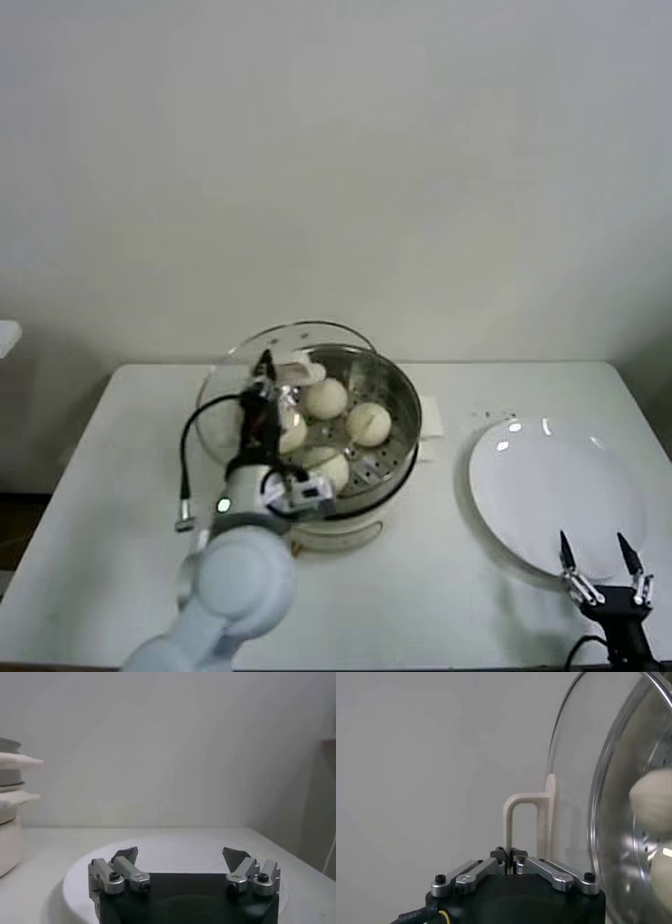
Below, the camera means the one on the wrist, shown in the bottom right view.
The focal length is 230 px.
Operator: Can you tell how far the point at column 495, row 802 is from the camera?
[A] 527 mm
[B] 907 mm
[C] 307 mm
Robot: [A] 527 mm
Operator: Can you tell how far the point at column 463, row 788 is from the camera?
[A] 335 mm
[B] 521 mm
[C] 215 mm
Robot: [B] 521 mm
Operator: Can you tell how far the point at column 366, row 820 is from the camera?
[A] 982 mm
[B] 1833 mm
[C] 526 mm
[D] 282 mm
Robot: [C] 526 mm
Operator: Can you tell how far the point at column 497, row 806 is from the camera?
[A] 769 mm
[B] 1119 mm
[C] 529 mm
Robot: [C] 529 mm
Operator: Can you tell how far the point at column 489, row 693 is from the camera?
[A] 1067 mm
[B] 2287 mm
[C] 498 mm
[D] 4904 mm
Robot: [C] 498 mm
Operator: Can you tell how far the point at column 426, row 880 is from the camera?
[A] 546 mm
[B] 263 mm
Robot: [A] 546 mm
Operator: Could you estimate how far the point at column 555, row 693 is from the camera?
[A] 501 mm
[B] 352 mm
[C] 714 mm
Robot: [A] 501 mm
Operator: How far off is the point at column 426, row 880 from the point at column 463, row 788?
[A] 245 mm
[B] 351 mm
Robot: [A] 245 mm
